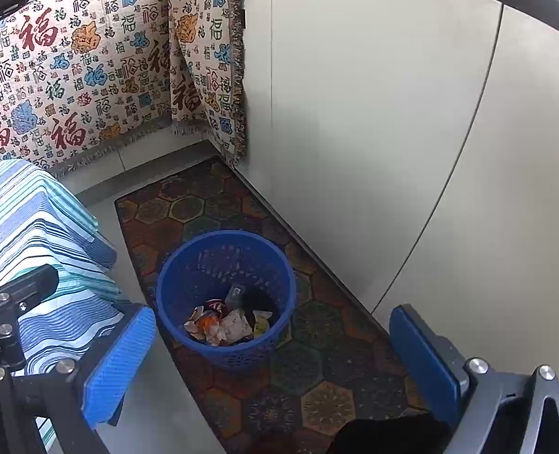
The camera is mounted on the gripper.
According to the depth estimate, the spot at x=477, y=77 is 233 millimetres from the camera.
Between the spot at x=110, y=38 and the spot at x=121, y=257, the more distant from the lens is the spot at x=121, y=257.
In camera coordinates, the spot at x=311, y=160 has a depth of 578 millimetres.
